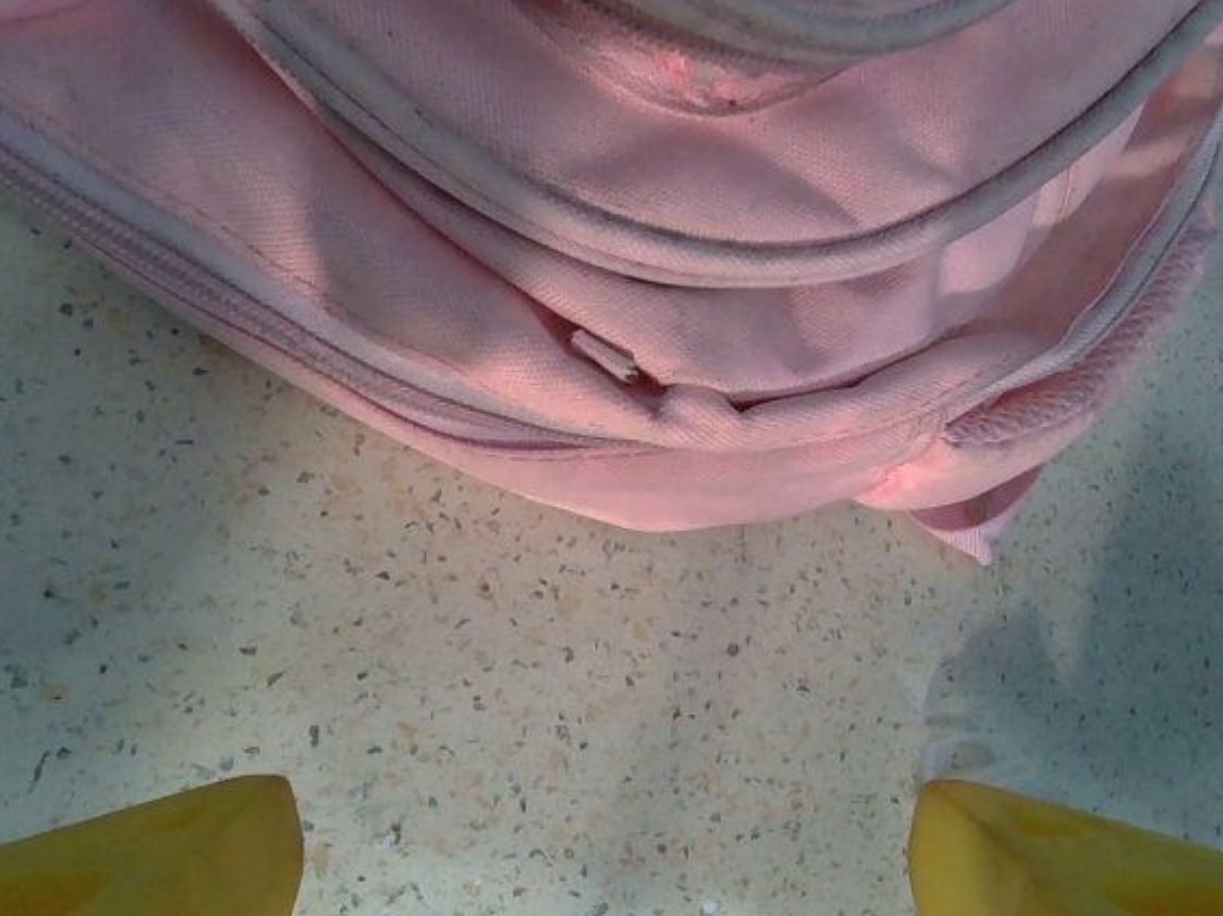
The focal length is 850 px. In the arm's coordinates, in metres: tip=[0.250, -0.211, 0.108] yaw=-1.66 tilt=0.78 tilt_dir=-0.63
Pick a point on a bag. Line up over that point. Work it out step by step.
Bag: at (656, 306)
Where the gripper would land: (397, 746)
Gap right in the picture ≈ 0.019 m
Gap up in the picture ≈ 0.072 m
Picture right, in the arm's axes = (cos(yaw), sin(yaw)) = (cos(-1.66), sin(-1.66)) = (-0.089, -0.996)
Picture up, in the arm's axes = (-sin(yaw), cos(yaw)) = (0.996, -0.089)
Move = gap right · picture right + gap up · picture up = 0.019 · (-0.089, -0.996) + 0.072 · (0.996, -0.089) = (0.070, -0.025) m
Target = tip + move = (0.250, -0.211) + (0.070, -0.025) = (0.320, -0.236) m
Length of the move = √(0.070² + (-0.025)²) = 0.074 m
Lined up before moving (within 0.02 m)? 0.074 ≥ 0.02, so no
